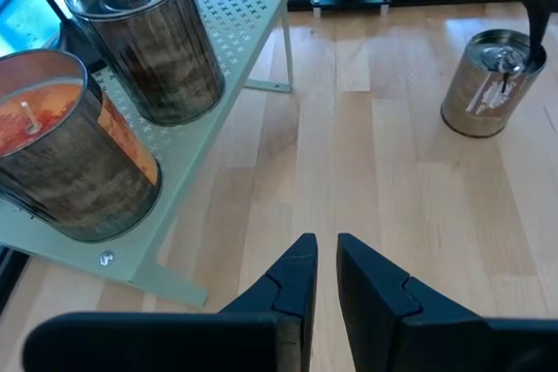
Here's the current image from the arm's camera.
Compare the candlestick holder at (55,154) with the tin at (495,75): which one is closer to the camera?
the candlestick holder
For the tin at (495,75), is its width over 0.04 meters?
yes
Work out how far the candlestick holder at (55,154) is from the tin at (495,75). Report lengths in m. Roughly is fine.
0.37 meters
